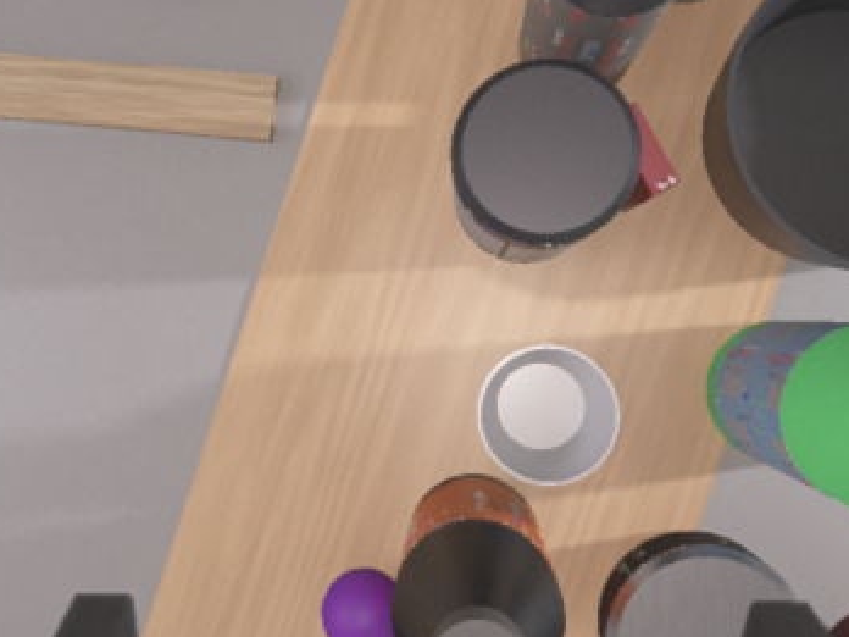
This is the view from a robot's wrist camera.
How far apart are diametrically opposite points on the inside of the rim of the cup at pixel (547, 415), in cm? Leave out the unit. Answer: 5.7
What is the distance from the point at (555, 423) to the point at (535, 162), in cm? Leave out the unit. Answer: 15.5
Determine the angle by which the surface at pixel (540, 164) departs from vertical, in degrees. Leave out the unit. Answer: 90
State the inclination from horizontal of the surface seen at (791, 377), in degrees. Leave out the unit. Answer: 90
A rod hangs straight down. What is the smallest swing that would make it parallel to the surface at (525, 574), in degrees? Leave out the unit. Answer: 29
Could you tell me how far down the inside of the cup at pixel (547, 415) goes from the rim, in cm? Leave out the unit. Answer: 3.7
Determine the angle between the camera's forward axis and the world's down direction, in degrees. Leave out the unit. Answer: 3
